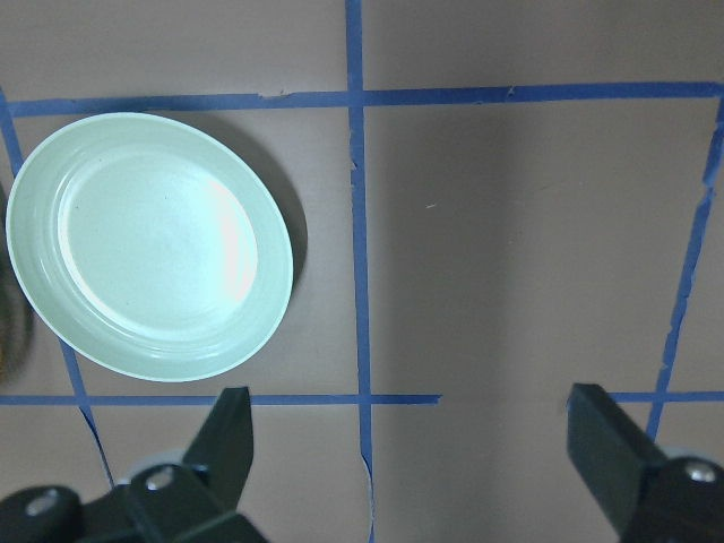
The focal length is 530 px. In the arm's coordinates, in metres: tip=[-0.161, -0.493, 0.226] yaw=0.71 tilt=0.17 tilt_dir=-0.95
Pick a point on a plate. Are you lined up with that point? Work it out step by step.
Plate: at (149, 246)
Going straight down, the gripper lands at: (398, 207)
Offset right in the picture ≈ -0.179 m
Offset up in the picture ≈ -0.026 m
Picture right, in the arm's axes = (cos(yaw), sin(yaw)) = (cos(0.71), sin(0.71)) = (0.758, 0.652)
Picture up, in the arm's axes = (-sin(yaw), cos(yaw)) = (-0.652, 0.758)
Move = offset right × picture right + offset up × picture up = -0.179 × (0.758, 0.652) + (-0.026) × (-0.652, 0.758) = (-0.119, -0.136) m
New position = tip + move = (-0.161, -0.493) + (-0.119, -0.136) = (-0.280, -0.629) m
Length of the move = √((-0.119)² + (-0.136)²) = 0.181 m
Lined up (within 0.02 m)? 0.181 ≥ 0.02, so no
